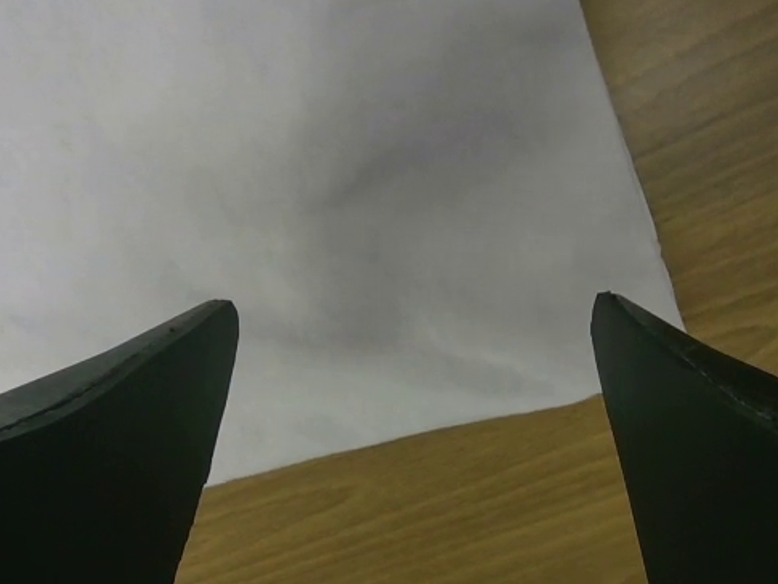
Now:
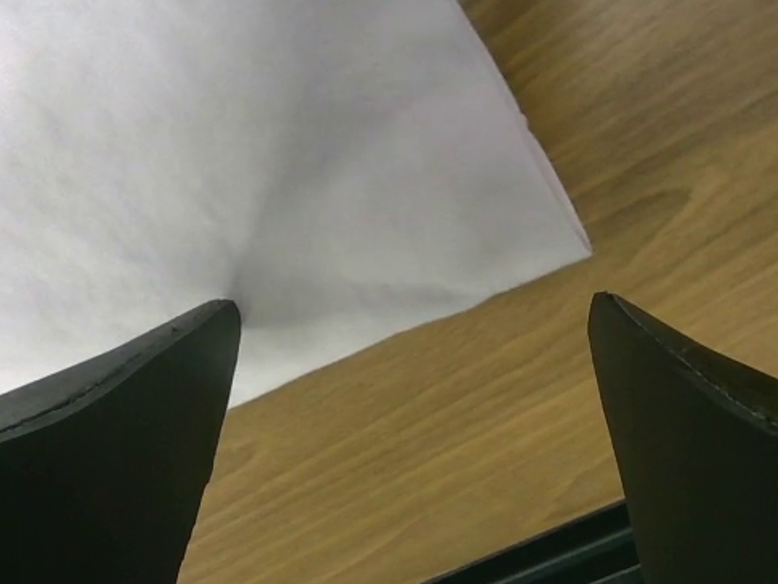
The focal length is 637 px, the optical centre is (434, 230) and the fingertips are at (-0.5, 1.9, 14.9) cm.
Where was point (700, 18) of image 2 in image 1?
out of view
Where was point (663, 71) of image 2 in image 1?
[773, 230]
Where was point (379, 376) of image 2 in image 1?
[480, 444]
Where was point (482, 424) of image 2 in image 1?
[555, 507]
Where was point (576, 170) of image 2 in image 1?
[690, 296]
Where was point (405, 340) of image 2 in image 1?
[513, 418]
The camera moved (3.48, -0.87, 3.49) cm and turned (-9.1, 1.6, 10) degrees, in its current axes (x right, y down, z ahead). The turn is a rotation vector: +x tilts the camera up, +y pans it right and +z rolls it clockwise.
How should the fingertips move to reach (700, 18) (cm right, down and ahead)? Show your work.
Same point in image 1: out of view, so can't triangulate
Estimated depth ≈ 13.2 cm
Right of the camera = (x − centre x) × depth / focal length = (700 − 434) × 13.2 / 637 = 5.5 cm
Down from the camera = (y − centre y) × depth / focal length = (18 − 230) × 13.2 / 637 = -4.4 cm
From the fingertips = (right, down, depth) − fingertips = (5.5, -4.4, 13.2) − (-0.5, 1.9, 14.9) = (6.0, -6.3, -1.7) cm
Between the fingers? no
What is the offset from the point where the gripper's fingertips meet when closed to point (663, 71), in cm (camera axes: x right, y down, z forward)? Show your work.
Same point in image 1: (773, 230)
Lens distortion: small
With the camera's turn undone = (773, 230) rotated by (9.1, -1.6, -10) degrees = (743, 71)
Shift in x = 743 − 663 = 80 px
Pixels from centre = 743 − 434 = 309 px
Depth = (focal length × move right − pixels from centre × move ahead) / shift = (637 × 3.48 − 309 × 3.49) / 80 = (2216.76 − 1078.41) / 80 = 1138.35 / 80 = 14.2 cm
Right of the camera = (x − centre x) × depth / focal length = (663 − 434) × 14.2 / 637 = 5.1 cm
Down from the camera = (y − centre y) × depth / focal length = (71 − 230) × 14.2 / 637 = -3.5 cm
From the fingertips = (right, down, depth) − fingertips = (5.1, -3.5, 14.2) − (-0.5, 1.9, 14.9) = (5.6, -5.4, -0.7) cm
Between the fingers? no
